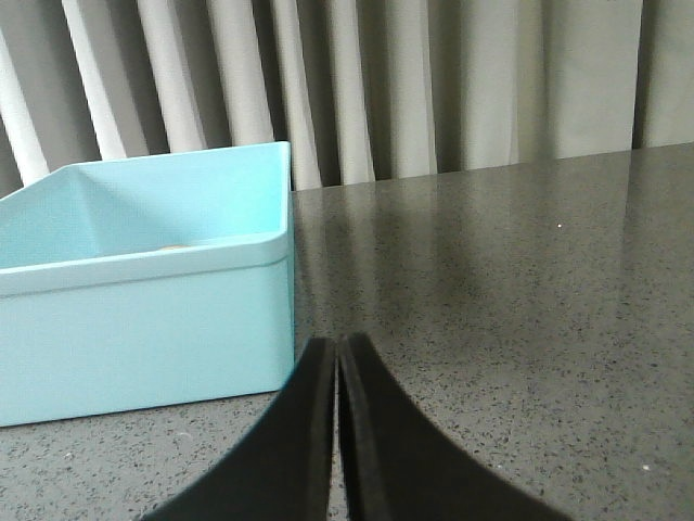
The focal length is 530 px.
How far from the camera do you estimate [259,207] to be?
0.595 m

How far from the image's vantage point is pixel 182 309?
29.3 cm

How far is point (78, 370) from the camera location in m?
0.303

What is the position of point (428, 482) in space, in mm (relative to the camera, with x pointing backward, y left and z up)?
(-65, -10, -30)

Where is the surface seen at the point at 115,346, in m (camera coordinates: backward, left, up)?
(-0.299, 0.130, -0.062)

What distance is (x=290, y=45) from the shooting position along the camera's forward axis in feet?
2.386

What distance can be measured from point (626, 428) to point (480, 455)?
7.6cm

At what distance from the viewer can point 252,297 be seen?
0.294 metres

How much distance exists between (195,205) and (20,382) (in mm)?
309

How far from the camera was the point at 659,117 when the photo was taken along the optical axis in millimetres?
781

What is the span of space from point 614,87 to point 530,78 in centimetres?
12.1

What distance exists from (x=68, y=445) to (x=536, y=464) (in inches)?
9.85

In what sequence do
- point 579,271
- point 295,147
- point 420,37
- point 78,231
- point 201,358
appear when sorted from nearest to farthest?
point 201,358 → point 579,271 → point 78,231 → point 420,37 → point 295,147

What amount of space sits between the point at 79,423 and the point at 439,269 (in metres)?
0.297

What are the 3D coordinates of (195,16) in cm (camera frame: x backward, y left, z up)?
(-73.7, 20.9, 30.2)

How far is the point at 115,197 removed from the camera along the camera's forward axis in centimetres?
57.6

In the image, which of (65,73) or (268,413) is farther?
(65,73)

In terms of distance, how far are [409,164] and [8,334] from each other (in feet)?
1.964

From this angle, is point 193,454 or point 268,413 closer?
point 268,413

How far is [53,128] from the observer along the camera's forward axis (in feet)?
2.444

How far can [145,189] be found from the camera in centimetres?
57.7

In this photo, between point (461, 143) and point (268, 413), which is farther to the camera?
point (461, 143)

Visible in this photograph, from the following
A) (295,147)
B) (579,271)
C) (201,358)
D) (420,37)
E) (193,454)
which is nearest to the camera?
(193,454)
